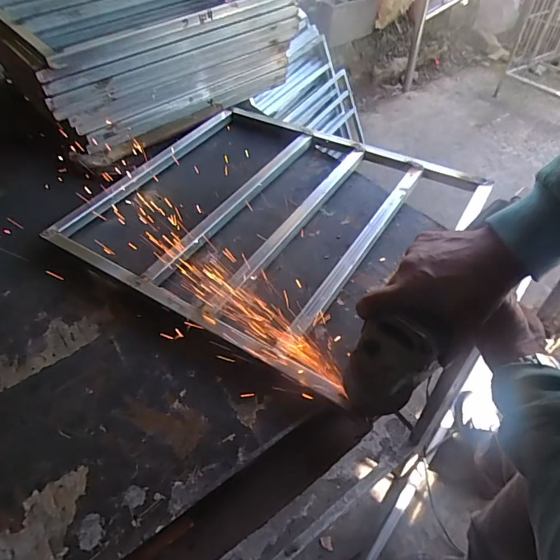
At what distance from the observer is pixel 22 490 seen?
42.3 centimetres

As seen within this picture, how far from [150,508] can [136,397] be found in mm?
126

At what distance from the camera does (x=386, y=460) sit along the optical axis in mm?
940

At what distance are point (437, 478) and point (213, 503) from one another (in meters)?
0.905

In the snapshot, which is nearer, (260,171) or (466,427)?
(260,171)

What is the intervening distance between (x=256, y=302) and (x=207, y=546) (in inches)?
10.59

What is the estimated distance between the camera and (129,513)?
1.328ft

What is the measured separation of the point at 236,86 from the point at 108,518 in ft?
2.764

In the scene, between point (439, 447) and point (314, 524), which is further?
point (439, 447)

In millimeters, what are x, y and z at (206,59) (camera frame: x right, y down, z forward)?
(-146, -441, 842)

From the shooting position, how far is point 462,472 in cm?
112.9

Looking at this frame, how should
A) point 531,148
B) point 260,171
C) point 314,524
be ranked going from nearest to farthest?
point 260,171, point 314,524, point 531,148

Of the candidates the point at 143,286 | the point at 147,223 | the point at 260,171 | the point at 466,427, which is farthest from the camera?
the point at 466,427

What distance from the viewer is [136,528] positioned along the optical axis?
0.396m

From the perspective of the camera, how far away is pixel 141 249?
0.615m

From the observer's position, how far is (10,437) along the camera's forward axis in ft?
1.505

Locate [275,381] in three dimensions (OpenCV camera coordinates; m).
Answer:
(-0.005, 0.119, 0.492)

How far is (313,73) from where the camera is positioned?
1.886 m

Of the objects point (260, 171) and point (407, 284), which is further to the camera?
point (260, 171)

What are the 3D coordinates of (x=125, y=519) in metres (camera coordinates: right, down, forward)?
(-0.147, 0.228, 0.401)

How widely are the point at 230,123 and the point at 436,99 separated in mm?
2048

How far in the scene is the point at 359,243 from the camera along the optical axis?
0.620 meters

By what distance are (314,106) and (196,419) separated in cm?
174.7
